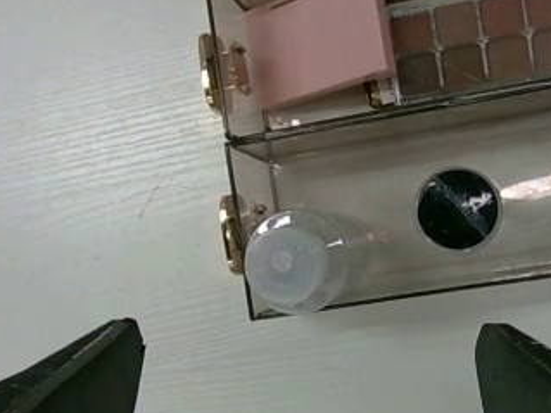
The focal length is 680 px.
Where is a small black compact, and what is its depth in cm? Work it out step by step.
Position in the image: (458, 208)
Opposite edges: (417, 209), (500, 209)
Apparent size = 500 - 417 = 83 px
Real size: about 3.0 cm
Depth = focal length * real size / apparent size = 680 * 3.0 / 83 = 24.6 cm
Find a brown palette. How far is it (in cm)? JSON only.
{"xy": [536, 19], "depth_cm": 31.0}
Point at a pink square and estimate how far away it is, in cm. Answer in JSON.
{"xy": [320, 40], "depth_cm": 32.2}
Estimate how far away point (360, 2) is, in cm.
31.2
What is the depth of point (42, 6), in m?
0.39
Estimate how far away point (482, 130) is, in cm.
33.5
